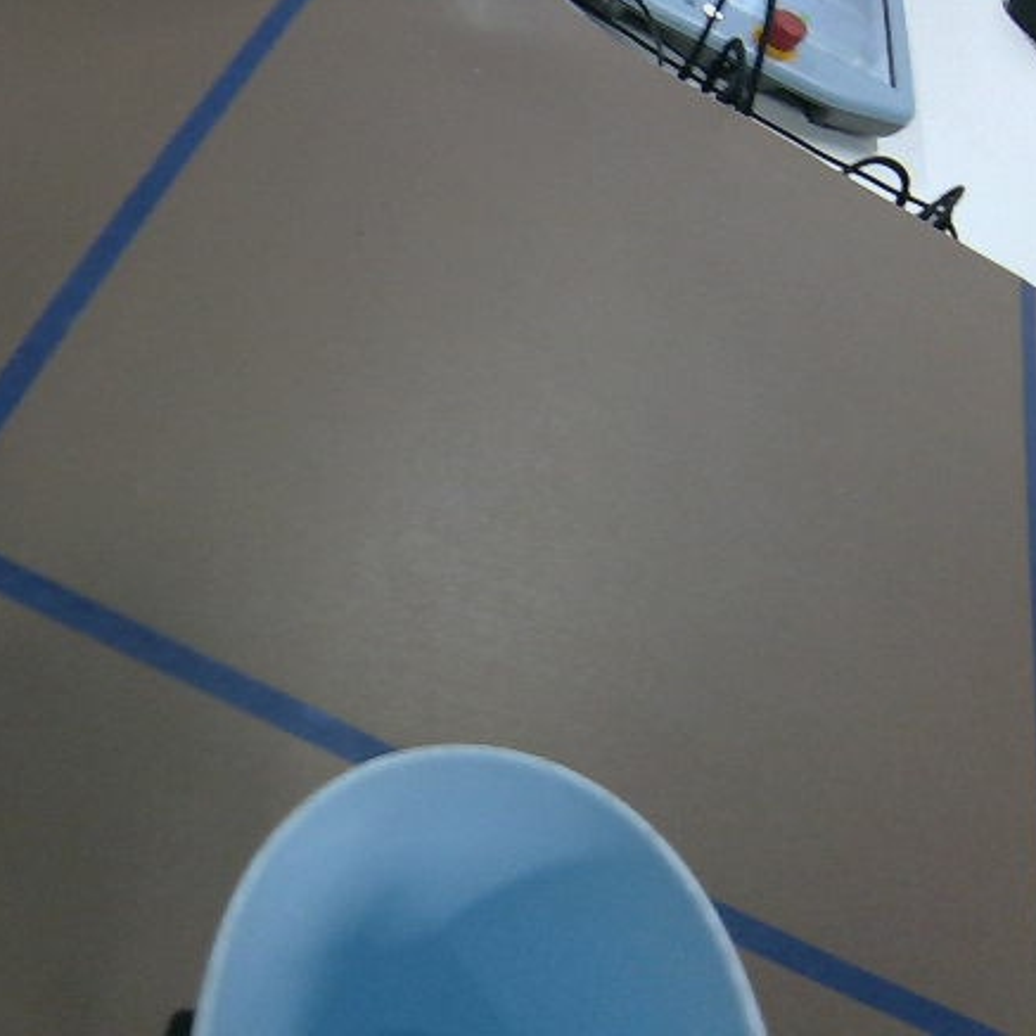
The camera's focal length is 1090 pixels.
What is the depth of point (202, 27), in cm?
44.4
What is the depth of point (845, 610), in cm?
40.8
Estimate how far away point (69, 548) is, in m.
0.311
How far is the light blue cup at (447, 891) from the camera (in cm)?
17.2
